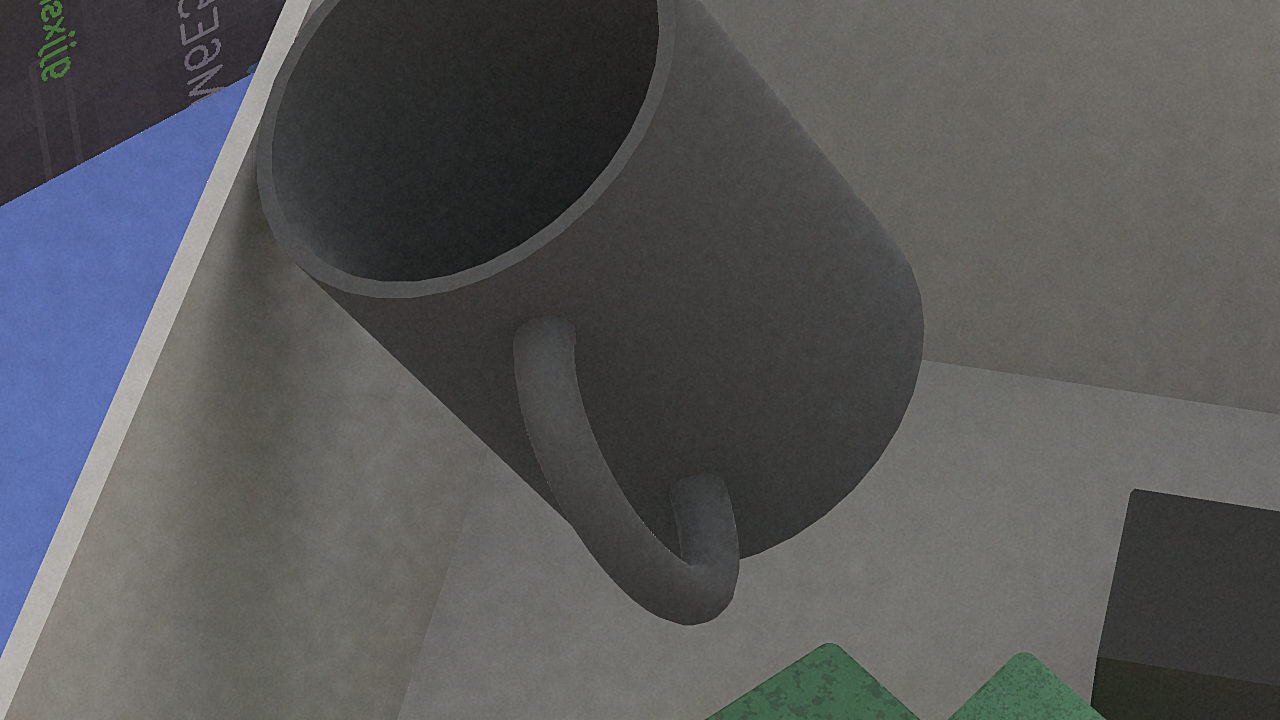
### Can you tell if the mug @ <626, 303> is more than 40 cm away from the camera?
Yep.

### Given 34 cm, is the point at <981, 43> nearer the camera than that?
Nope.

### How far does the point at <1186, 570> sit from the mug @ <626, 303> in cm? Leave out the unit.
20.9

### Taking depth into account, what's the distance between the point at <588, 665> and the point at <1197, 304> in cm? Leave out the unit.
16.2

